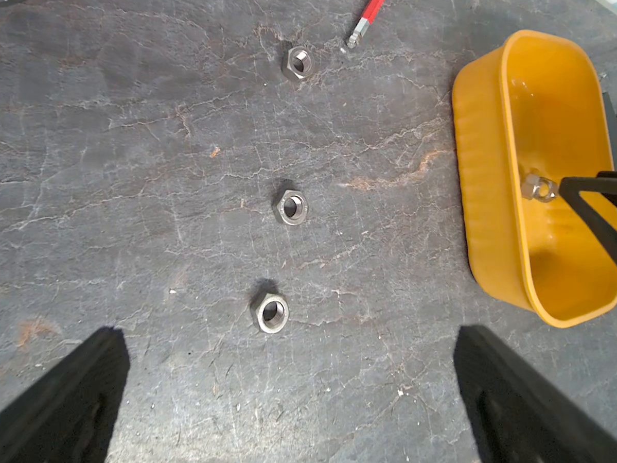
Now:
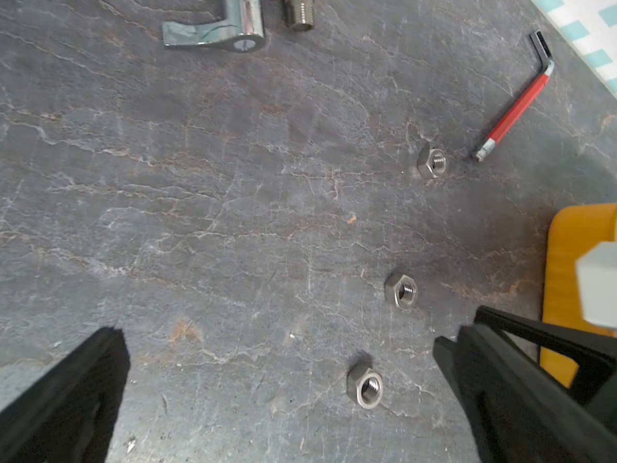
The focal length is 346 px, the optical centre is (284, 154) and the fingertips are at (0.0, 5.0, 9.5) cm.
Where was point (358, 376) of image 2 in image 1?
[257, 305]
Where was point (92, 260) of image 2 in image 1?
out of view
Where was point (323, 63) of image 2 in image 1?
out of view
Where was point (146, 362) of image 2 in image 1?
out of view
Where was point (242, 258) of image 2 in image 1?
[84, 233]
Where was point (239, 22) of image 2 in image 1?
out of view
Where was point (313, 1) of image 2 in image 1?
out of view
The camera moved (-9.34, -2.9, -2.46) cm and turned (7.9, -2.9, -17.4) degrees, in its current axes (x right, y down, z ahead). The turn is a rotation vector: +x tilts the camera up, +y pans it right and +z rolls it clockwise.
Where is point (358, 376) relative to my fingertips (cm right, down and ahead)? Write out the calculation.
Same point in image 1: (257, 305)
Lens distortion: small
With the camera's turn undone = (257, 305) rotated by (-7.9, 2.9, 17.4) degrees = (219, 350)
Parallax in x = 219 - 358 = -139 px
Pixels from centre = 219 - 284 = -65 px
Depth = (focal length · move right - pixels from centre · move ahead) / parallax = (346 · (-9.34) - (-65) · (-2.46)) / (-139) = (-3231.64 - 159.9) / (-139) = -3391.54 / (-139) = 24.4 cm
Right of the camera ≈ 5.2 cm
Down from the camera ≈ 14.7 cm
From the fingertips = (right, down, depth) - fingertips = (5.2, 14.7, 24.4) - (0.0, 5.0, 9.5) = (5.2, 9.7, 14.9) cm
Would the fingertips close on that exact spot? no
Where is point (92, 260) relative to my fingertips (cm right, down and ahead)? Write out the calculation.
Same point in image 1: out of view, so can't triangulate
Depth ≈ 19.6 cm
Right of the camera ≈ -10.9 cm
Down from the camera ≈ 5.6 cm
From the fingertips = (right, down, depth) - fingertips = (-10.9, 5.6, 19.6) - (0.0, 5.0, 9.5) = (-10.9, 0.6, 10.1) cm
Would the fingertips close on that exact spot? no
